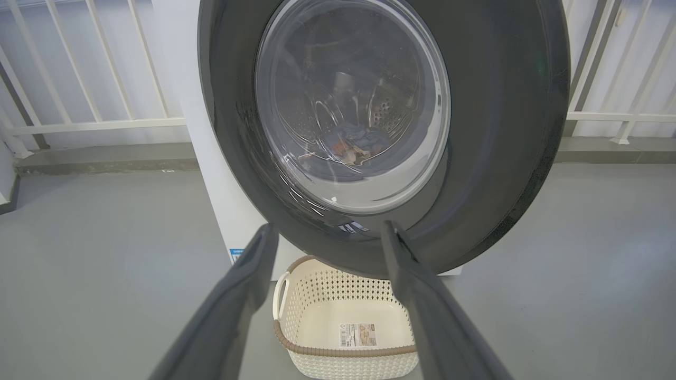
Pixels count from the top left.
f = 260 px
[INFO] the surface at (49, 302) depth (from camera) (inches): 24
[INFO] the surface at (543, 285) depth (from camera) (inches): 25
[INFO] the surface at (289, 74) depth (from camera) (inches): 17
